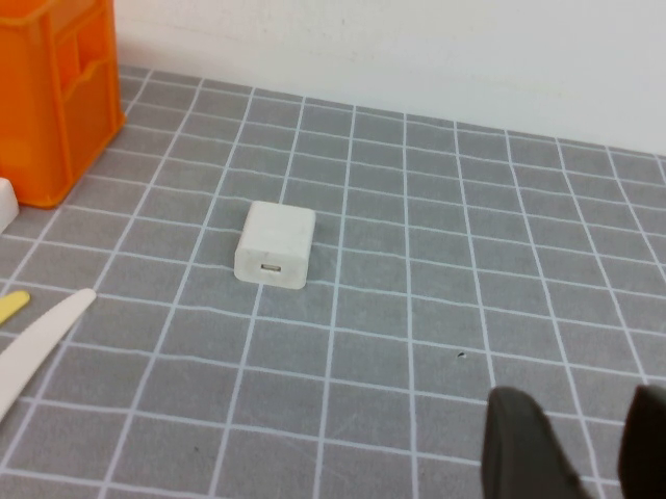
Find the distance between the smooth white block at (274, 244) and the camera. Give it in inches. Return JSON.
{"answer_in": 15.4}

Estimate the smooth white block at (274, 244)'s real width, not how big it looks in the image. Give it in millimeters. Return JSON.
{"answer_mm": 44}

